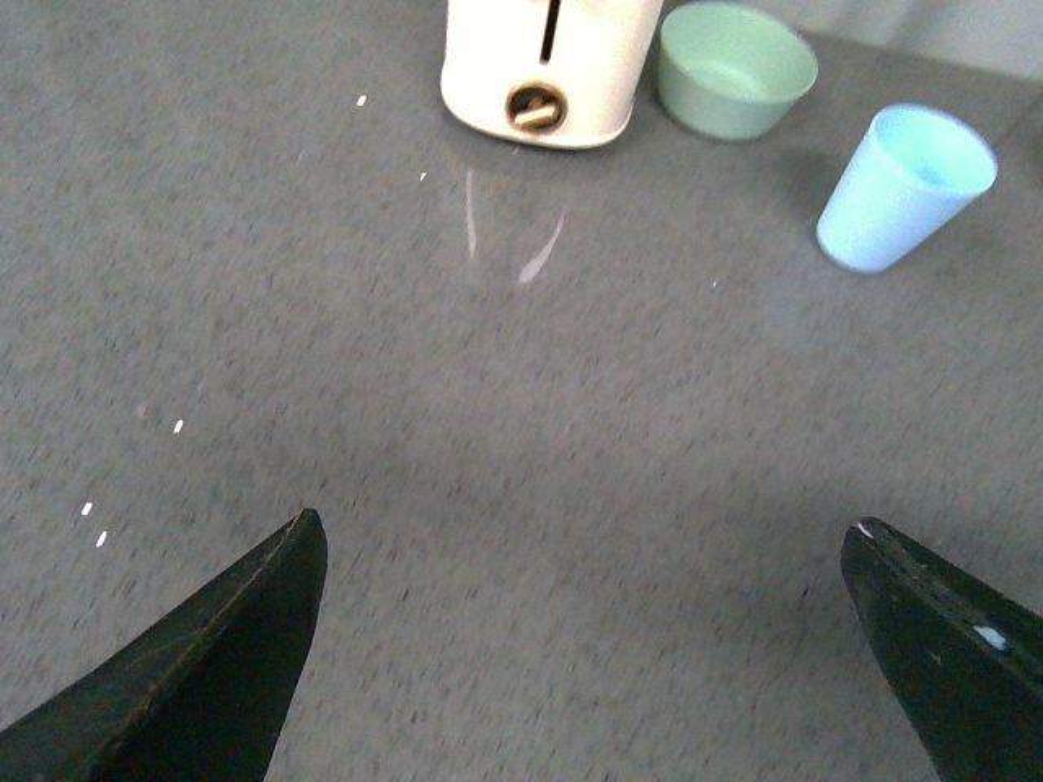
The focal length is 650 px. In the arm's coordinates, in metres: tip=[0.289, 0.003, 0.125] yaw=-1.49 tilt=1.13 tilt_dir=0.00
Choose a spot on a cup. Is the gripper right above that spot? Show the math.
Cup: pixel (903, 186)
Spot straight below the gripper: (451, 723)
Error right in the image: about 0.232 m
Error up in the image: about 0.273 m
Image right, in the arm's axes = (cos(yaw), sin(yaw)) = (cos(-1.49), sin(-1.49)) = (0.081, -0.997)
Image up, in the arm's axes = (-sin(yaw), cos(yaw)) = (0.997, 0.081)
Move = error right * image right + error up * image up = 0.232 * (0.081, -0.997) + 0.273 * (0.997, 0.081) = (0.291, -0.209) m
Goal = tip + move = (0.289, 0.003) + (0.291, -0.209) = (0.580, -0.206) m
Length of the move = sqrt(0.291^2 + (-0.209)^2) = 0.358 m
Lined up (within 0.02 m)? 0.358 >= 0.02, so no
